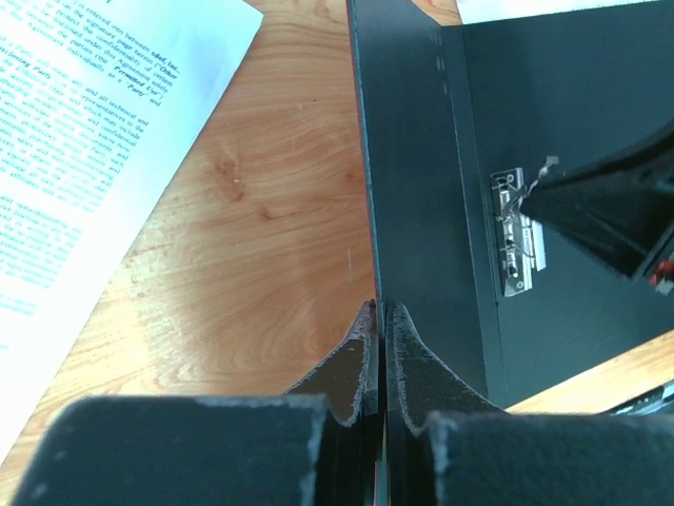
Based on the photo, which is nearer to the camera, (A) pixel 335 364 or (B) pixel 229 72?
(A) pixel 335 364

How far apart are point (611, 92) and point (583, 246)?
0.167 m

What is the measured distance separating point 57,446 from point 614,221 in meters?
0.269

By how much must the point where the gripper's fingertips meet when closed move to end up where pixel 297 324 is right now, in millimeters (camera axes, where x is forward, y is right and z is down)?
(162, -41, 29)

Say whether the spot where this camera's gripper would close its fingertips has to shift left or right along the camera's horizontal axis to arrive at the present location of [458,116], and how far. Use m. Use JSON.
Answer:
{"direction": "right", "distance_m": 0.070}

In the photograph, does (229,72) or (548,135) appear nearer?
(229,72)

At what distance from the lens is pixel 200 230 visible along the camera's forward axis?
0.921ft

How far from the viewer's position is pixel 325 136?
0.290m

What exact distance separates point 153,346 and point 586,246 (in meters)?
0.269

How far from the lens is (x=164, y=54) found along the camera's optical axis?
0.257 meters

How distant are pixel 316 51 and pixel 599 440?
28.4cm

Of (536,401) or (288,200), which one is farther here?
(536,401)

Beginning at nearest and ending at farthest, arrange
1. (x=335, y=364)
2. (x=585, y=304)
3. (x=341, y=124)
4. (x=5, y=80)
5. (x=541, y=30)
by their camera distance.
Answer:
(x=335, y=364) → (x=5, y=80) → (x=341, y=124) → (x=541, y=30) → (x=585, y=304)

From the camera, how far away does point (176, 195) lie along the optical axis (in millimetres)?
273

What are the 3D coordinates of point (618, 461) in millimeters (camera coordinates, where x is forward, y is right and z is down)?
(30, 20, 15)

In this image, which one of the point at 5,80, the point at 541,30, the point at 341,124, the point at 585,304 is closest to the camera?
the point at 5,80

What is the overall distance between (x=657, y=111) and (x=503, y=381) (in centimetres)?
26.8

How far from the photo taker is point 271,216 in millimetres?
291

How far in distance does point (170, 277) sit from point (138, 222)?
3.6 centimetres

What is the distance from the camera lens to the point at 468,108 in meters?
0.311

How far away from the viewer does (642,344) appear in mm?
417

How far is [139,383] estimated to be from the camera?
28.9 cm

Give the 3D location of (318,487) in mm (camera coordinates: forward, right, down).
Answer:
(35, -1, 18)

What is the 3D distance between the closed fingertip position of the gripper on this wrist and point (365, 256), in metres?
0.167

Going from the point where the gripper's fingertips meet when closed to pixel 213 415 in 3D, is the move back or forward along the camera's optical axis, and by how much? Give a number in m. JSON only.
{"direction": "back", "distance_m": 0.114}

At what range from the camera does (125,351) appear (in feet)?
0.928

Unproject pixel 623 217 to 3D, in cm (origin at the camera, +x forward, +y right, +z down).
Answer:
(23.1, 15.6, -1.9)
